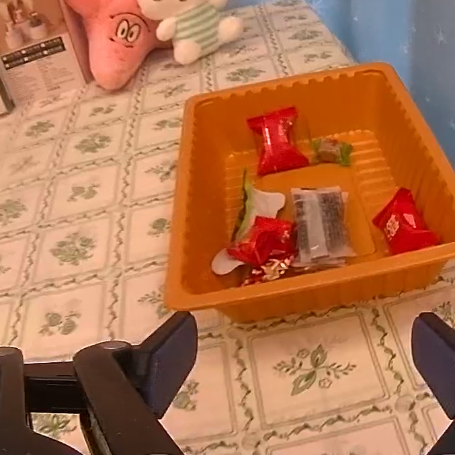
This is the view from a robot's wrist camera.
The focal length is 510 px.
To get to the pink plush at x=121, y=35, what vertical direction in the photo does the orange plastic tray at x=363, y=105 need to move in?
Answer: up
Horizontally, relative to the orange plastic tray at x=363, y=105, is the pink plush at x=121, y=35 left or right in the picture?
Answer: left
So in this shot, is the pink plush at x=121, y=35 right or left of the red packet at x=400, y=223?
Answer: left
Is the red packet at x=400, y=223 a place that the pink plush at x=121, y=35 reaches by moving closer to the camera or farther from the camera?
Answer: closer
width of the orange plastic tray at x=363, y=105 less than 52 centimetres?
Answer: yep
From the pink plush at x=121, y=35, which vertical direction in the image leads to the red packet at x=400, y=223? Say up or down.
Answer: down
